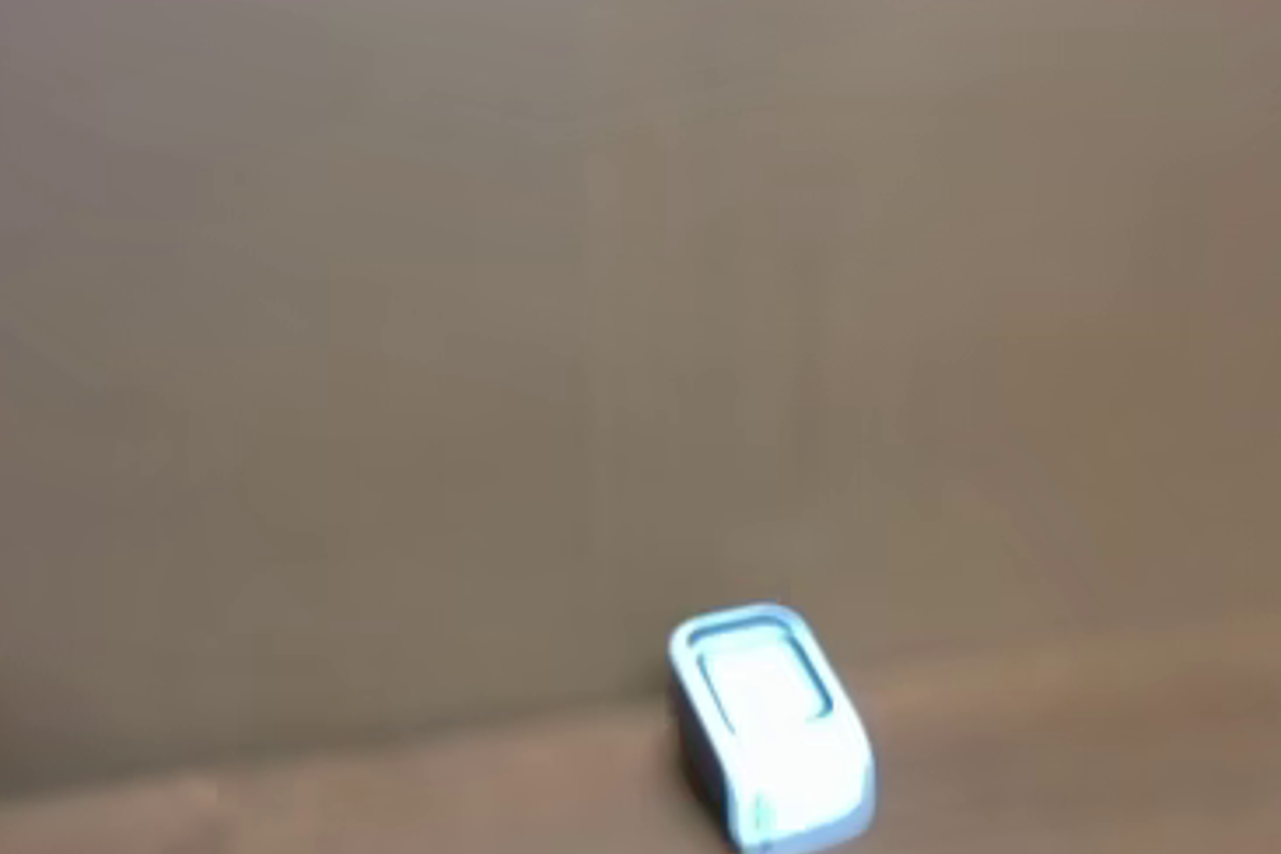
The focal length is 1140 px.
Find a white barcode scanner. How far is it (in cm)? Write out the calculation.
Position in the image: (771, 733)
Edges: (733, 609), (805, 851)
Size in the image = √((805 − 733)² + (851 − 609)²) = 252 px
True size ≈ 15.1 cm
Depth = focal length × true size ÷ size in the image = 1140 × 15.1 ÷ 252 = 68.3 cm
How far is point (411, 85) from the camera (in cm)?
54.6
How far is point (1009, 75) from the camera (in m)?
0.65
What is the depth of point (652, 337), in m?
0.66
